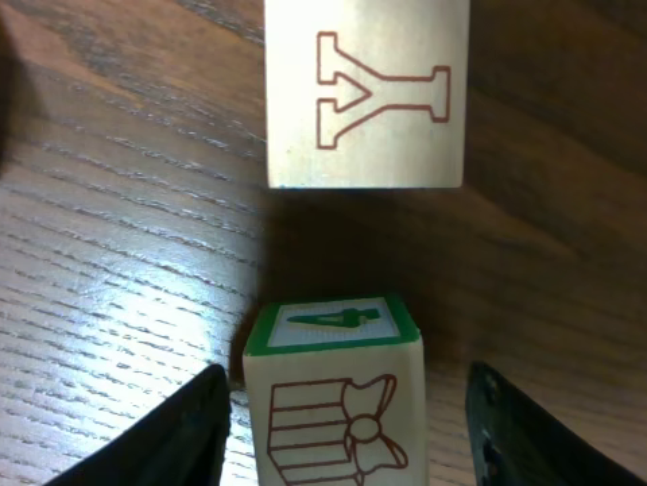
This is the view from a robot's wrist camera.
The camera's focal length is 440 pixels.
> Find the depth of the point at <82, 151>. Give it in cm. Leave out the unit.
9.4
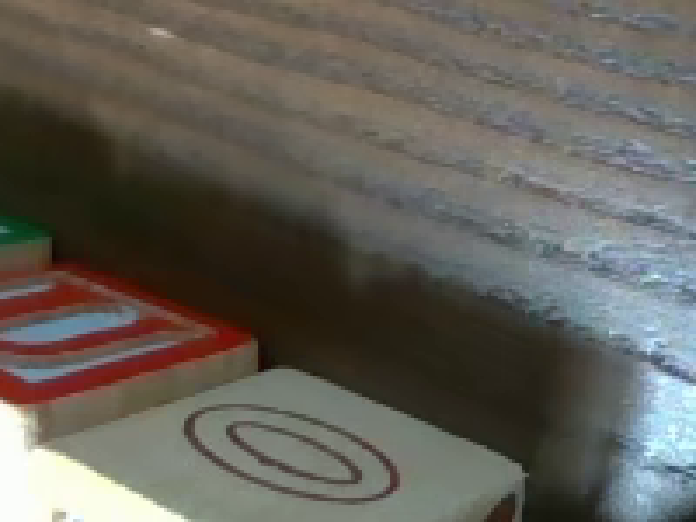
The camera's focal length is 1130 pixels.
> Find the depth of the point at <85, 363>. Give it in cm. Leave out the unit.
10.1
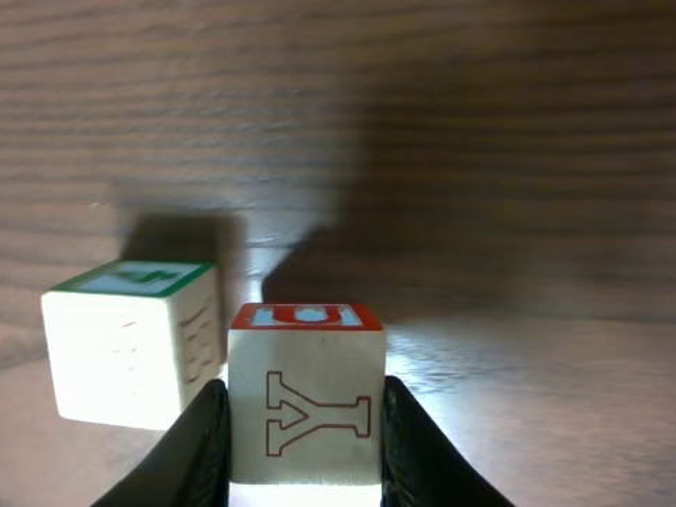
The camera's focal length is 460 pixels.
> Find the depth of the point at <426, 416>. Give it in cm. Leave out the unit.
7.8
